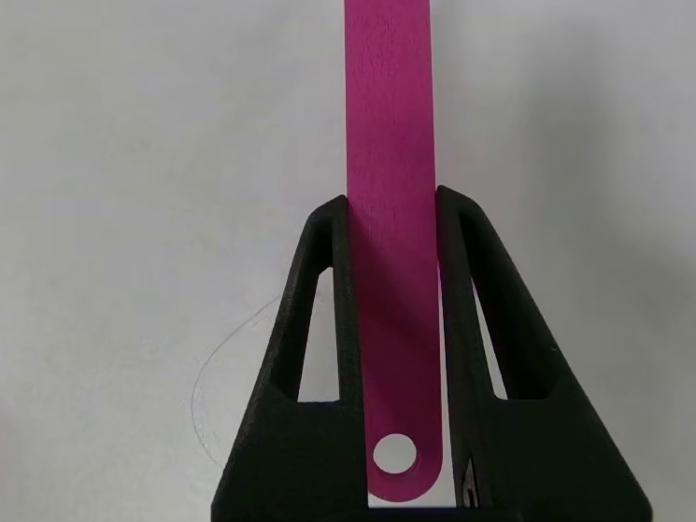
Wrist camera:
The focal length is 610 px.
Question: Can you see whether the pink strip @ (x=390, y=131) or the spot at pixel (x=656, y=1) is farther from the camera?
Answer: the spot at pixel (x=656, y=1)

Question: How far is the spot at pixel (x=628, y=169) from where the picture was taken? Write numbers in words.
Answer: eighteen centimetres

Question: What's the depth to the spot at pixel (x=162, y=267)? Write numbers in words.
Answer: nineteen centimetres

Question: Estimate the camera's range to the spot at pixel (x=574, y=70). Write numbers in words.
Answer: nineteen centimetres

Question: Find the depth of the spot at pixel (x=71, y=322). Write numbers in words.
Answer: nineteen centimetres

Question: Q: distance between the spot at pixel (x=628, y=169) and the pink strip @ (x=390, y=131)? Write numbers in words.
Answer: nine centimetres

Question: How far into the scene is the spot at pixel (x=693, y=61), counting from the camera? Write numbers in words.
Answer: eighteen centimetres

Question: Measure the straight-line distance from the spot at pixel (x=693, y=61) to the spot at pixel (x=162, y=267). Write numbers in words.
Answer: eighteen centimetres

